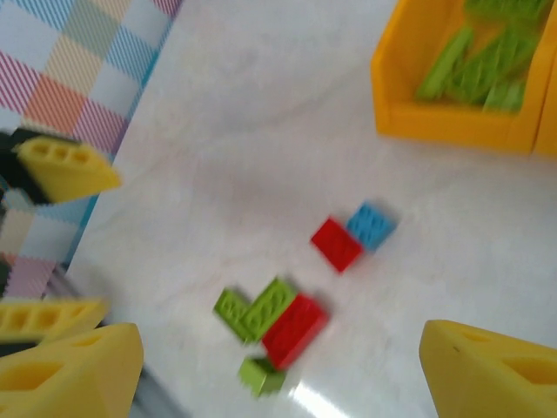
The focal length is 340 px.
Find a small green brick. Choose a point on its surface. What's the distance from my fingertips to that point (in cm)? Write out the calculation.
Where the fingertips would meet: at (279, 339), depth ≈ 9.3 cm
Small green brick: at (258, 374), depth ≈ 31.1 cm
Forward = object depth - fingertip depth = 31.1 - 9.3 = 21.8 cm
Right of the fingertips ≈ -1.6 cm
Down from the fingertips ≈ 11.5 cm
Straight-line distance = √(forward² + right² + down²) = √(21.8² + (-1.6)² + 11.5²) = 24.7 cm
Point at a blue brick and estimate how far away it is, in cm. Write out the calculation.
Pixel: (370, 225)
Edge pixels: (355, 214), (385, 239)
Size in the image = √((385 - 355)² + (239 - 214)²) = 39 px
Real size ≈ 3.4 cm
Depth = focal length · real size / size in the image = 340 · 3.4 / 39 = 29.6 cm
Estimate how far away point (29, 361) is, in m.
0.071
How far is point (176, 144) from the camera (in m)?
0.578
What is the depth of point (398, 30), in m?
0.277
